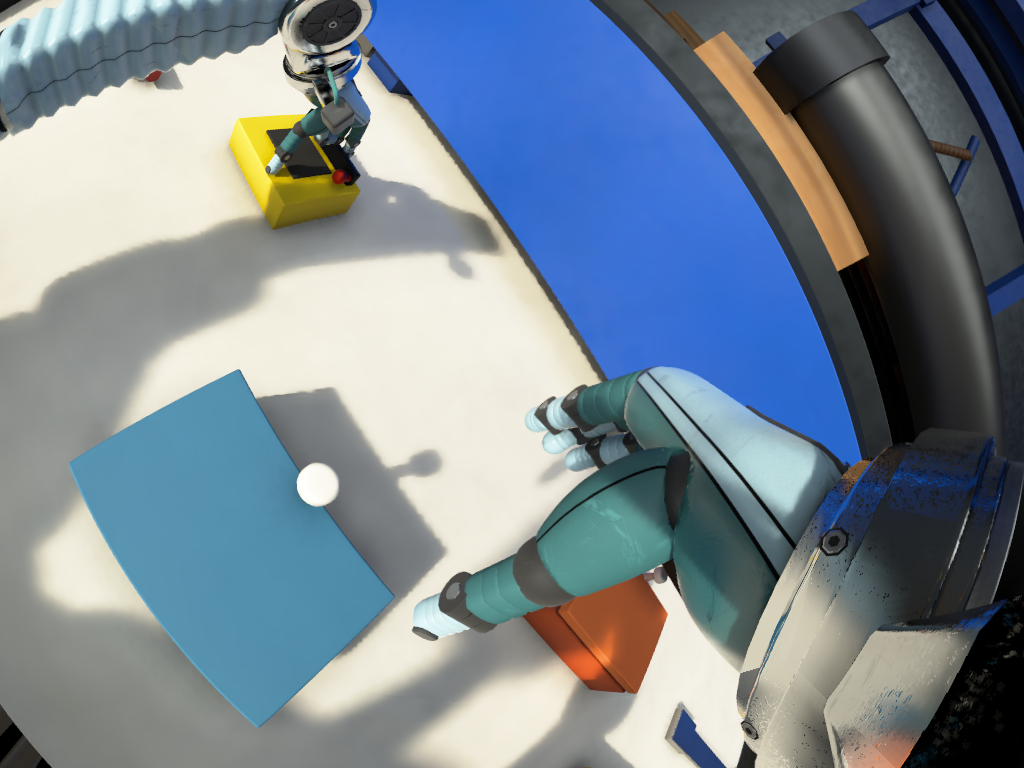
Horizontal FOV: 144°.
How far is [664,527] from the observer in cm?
7.1

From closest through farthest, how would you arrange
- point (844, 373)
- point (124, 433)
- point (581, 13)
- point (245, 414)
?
point (124, 433) → point (245, 414) → point (581, 13) → point (844, 373)

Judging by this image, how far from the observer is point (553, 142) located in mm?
437

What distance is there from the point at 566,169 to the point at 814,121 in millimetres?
509

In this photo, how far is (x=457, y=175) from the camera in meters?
0.598

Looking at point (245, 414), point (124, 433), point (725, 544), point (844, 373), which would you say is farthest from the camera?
point (844, 373)

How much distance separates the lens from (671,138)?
369 mm

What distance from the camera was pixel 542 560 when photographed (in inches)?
3.36

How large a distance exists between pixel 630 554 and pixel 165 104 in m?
0.580

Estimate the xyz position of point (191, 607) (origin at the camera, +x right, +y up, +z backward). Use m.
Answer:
(-0.171, -0.119, -0.146)

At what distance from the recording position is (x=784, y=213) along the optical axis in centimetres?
46.5

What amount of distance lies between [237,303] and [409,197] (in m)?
0.292

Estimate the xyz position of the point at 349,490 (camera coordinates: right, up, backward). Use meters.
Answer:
(-0.132, -0.086, -0.305)

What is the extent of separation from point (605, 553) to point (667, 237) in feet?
1.416

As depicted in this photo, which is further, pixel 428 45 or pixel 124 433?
pixel 428 45

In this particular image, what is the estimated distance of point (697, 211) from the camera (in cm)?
39.2

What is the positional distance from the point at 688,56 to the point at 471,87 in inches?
12.97

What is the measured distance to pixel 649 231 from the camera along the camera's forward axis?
1.411 feet

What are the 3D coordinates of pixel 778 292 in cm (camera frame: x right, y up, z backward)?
(29.7, 10.2, -37.9)

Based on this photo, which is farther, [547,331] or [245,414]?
[547,331]

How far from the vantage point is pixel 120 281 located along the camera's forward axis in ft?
0.692

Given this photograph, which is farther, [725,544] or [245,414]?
[245,414]

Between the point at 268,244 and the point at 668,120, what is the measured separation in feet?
1.433
